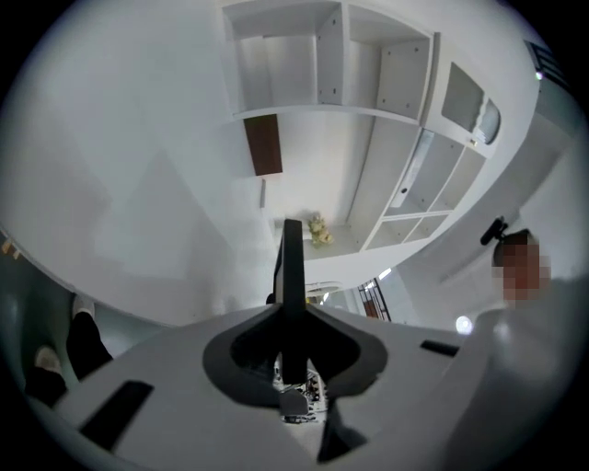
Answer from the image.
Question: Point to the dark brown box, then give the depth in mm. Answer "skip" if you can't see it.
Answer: (263, 145), 385 millimetres

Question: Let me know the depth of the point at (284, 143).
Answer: That's 511 millimetres.

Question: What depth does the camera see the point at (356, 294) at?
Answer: Estimated at 4221 millimetres.

